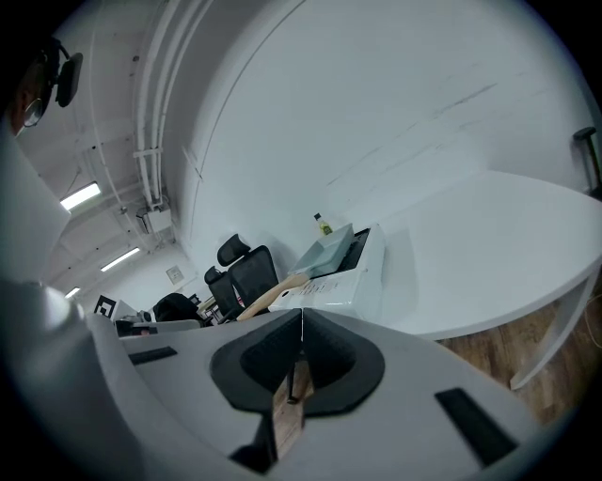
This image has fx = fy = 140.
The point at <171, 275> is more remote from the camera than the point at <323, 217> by 126.8in.
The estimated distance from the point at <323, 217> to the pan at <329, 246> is 16.8in.
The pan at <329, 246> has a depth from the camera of 19.8in.
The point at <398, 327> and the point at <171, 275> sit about 255.5in from each other.
